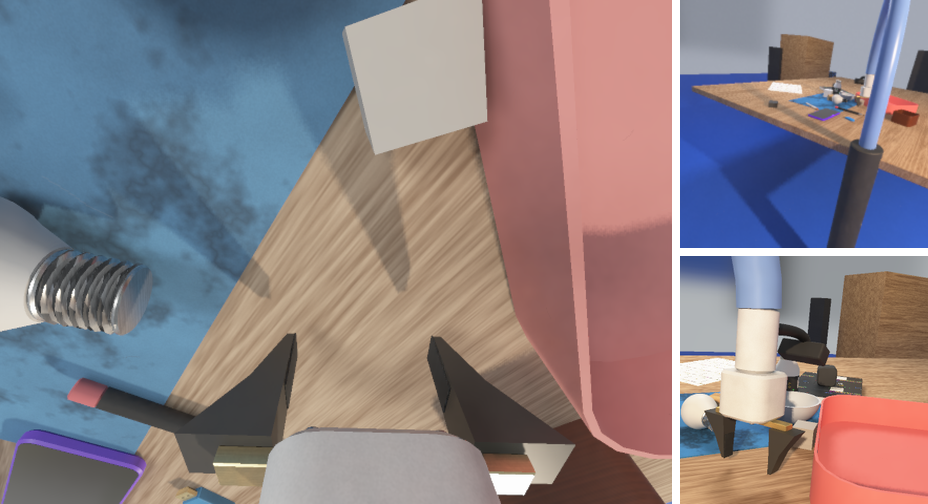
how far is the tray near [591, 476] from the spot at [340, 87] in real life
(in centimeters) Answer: 24.3
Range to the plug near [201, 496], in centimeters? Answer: 24.2
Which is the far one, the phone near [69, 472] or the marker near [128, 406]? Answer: phone
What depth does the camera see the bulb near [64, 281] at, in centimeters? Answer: 9.9
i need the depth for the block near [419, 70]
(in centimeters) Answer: 7.3
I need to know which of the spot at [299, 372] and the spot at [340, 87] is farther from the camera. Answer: spot at [299, 372]
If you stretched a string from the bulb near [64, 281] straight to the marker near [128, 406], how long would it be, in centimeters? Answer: 11.0
